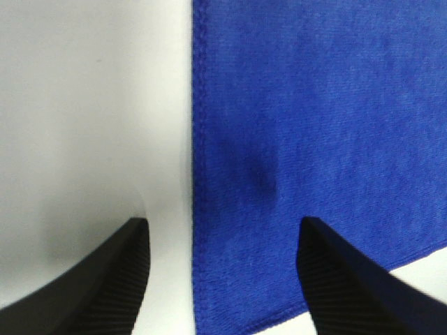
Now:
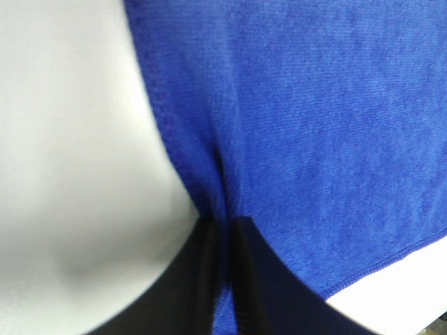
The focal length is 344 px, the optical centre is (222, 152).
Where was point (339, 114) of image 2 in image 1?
[373, 124]
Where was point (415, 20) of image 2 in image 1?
[440, 42]
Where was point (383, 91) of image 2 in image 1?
[411, 104]
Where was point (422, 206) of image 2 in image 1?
[445, 208]
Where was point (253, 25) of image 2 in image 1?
[305, 52]
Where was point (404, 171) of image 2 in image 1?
[430, 175]
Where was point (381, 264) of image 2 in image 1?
[407, 260]
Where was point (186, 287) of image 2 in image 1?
on the gripper
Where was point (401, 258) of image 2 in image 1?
[425, 255]
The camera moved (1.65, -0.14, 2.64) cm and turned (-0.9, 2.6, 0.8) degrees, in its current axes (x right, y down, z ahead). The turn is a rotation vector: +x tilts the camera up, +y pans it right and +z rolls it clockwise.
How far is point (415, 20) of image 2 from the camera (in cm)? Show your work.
In image 1: (440, 42)
Lens distortion: small
Corrected for the turn = (440, 42) rotated by (0.9, -2.6, -0.8) degrees = (418, 36)
Disparity in y = 36 − 20 = 16 px
Pixels from centre = 36 − 152 = -116 px
Depth = (focal length × move down − pixels from centre × move ahead) ÷ disparity = (344 × (-0.14) − (-116) × 2.64) ÷ 16 = (-48.16 − (-306.24)) ÷ 16 = 258.08 ÷ 16 = 16.1 cm
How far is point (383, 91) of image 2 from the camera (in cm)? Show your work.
In image 1: (411, 104)
Lens distortion: small
Corrected for the turn = (411, 104) rotated by (0.9, -2.6, -0.8) degrees = (391, 97)
Disparity in x = 391 − 383 = 8 px, too small to triangulate
Depth ≈ 16.1 cm
